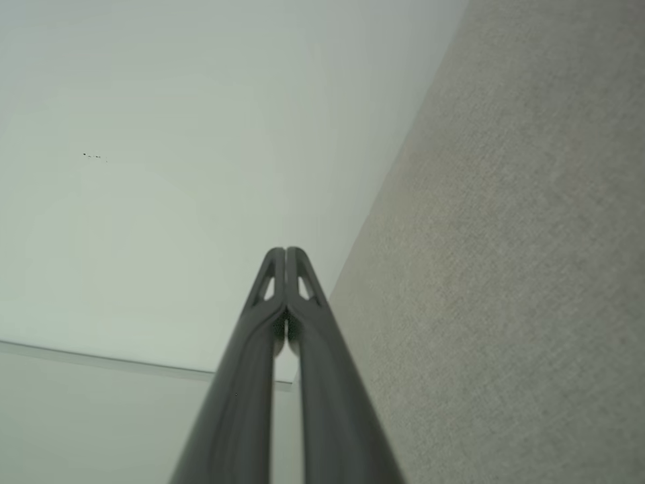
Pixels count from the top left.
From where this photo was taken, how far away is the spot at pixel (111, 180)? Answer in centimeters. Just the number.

64.0

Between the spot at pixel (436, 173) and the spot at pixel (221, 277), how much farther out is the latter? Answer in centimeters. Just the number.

50.4

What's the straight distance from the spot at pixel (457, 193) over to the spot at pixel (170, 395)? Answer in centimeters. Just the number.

105.9

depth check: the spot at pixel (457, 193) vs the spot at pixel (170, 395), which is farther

spot at pixel (170, 395)

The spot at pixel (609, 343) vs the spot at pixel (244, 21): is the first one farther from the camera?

no

